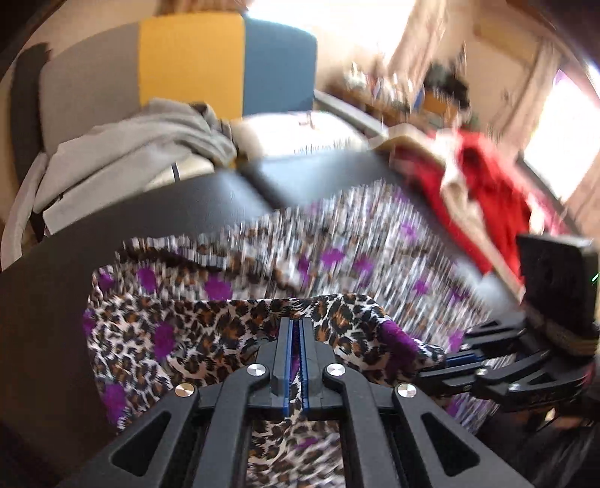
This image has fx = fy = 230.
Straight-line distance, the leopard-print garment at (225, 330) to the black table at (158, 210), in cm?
~21.5 centimeters
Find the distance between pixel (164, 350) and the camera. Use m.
The camera is 0.175 meters from pixel (164, 350).
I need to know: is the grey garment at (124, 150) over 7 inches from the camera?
Yes
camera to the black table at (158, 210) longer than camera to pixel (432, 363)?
Yes
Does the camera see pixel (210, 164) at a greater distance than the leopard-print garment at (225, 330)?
Yes
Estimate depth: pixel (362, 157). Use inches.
20.1 inches.
